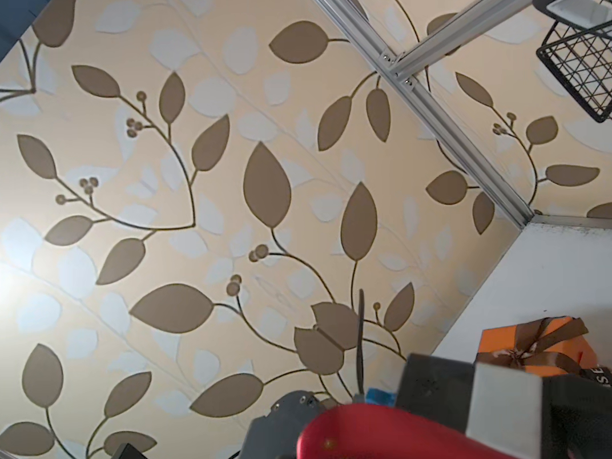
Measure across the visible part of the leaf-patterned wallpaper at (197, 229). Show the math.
Physical size ≈ 103.1 cm
Edges: (19, 455), (346, 42)
Apparent size = √((346 - 19)² + (455 - 42)²) = 527 px
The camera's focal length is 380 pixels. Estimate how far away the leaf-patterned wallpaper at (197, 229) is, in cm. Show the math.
Depth = focal length × physical size / apparent size = 380 × 103.1 / 527 = 74.3 cm
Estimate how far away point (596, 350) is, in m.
0.547
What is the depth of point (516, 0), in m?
0.467
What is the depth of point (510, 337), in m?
0.583
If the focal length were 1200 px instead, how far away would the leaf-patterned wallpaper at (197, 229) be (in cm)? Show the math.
Depth = focal length × physical size / apparent size = 1200 × 103.1 / 527 = 234.8 cm
